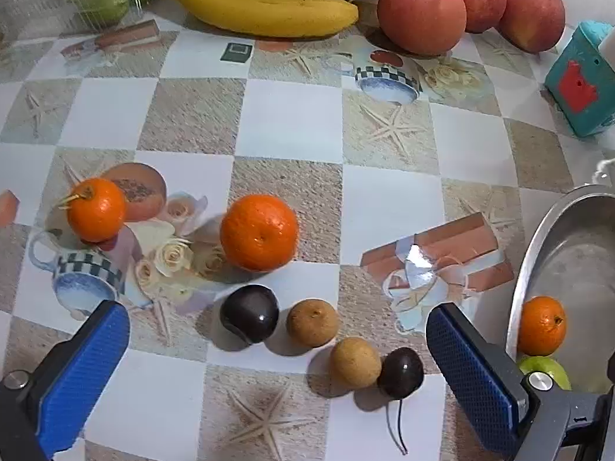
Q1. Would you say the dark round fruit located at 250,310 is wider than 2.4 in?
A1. no

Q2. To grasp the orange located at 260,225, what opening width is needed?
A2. 1.5 in

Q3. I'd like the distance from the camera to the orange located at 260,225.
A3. 6.7 in

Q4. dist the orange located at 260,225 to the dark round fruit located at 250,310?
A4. 1.6 in

